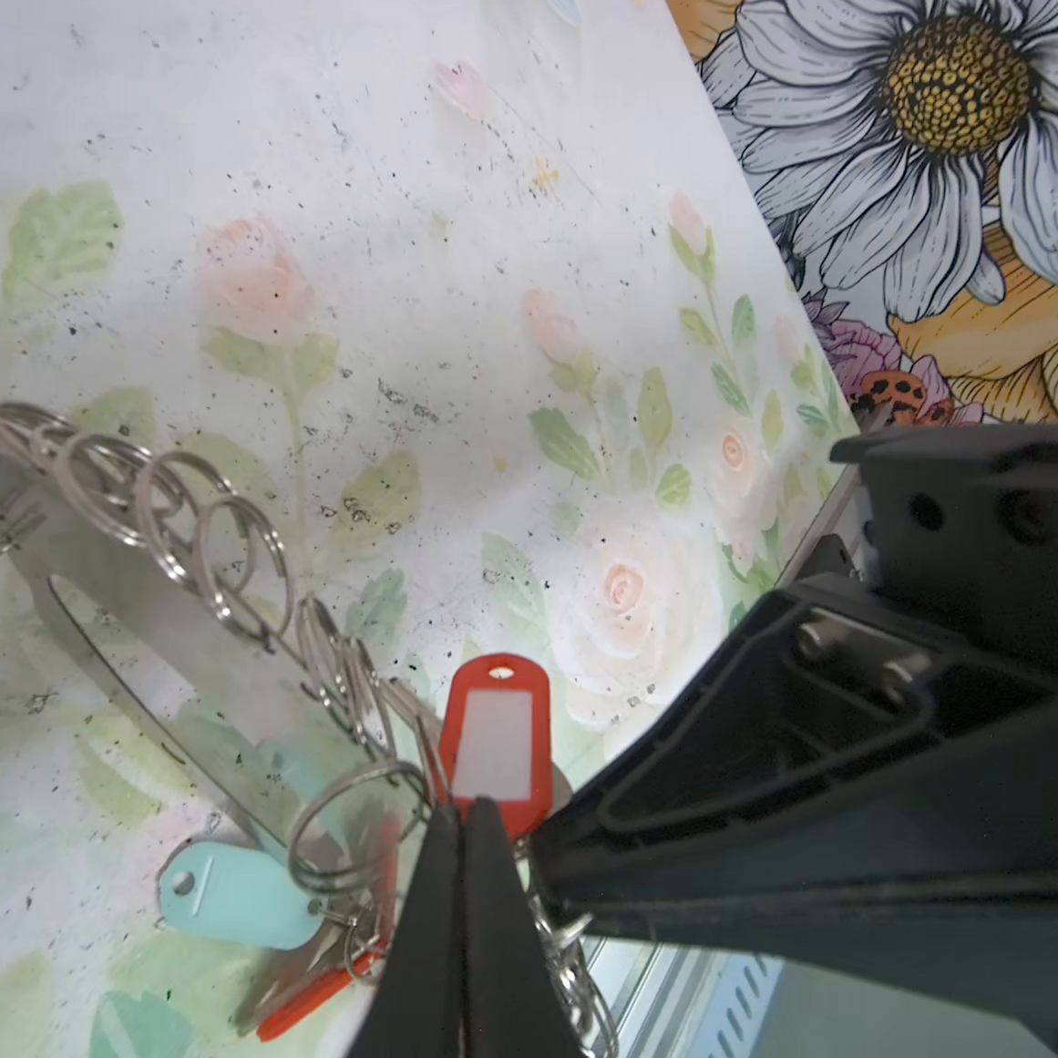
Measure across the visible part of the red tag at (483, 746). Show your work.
Physical size ≈ 2.2 cm
Opposite edges: (439, 749), (550, 743)
Apparent size = sqrt((550 - 439)^2 + (749 - 743)^2) = 111 px
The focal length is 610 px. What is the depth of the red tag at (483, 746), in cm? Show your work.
Distance = focal length * physical size / apparent size = 610 * 2.2 / 111 = 12.1 cm
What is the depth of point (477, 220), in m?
0.319
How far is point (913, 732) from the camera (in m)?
0.088
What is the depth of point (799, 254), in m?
0.586
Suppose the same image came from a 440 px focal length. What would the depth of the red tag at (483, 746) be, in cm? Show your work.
Distance = focal length * physical size / apparent size = 440 * 2.2 / 111 = 8.7 cm
